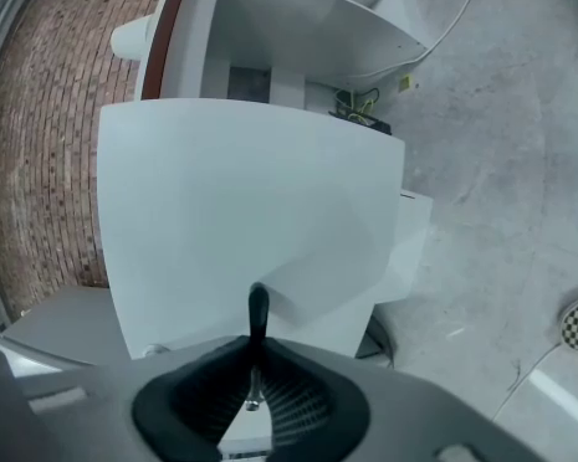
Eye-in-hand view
relative depth point [385, 108] wrt point [141, 149] (centimetres): 60.3
relative depth point [97, 350] wrt point [255, 174] (centimetres): 22.9
relative depth point [92, 193] wrt point [95, 311] (centimetres): 13.4
point [339, 216] distance from lens (centimetres): 11.5
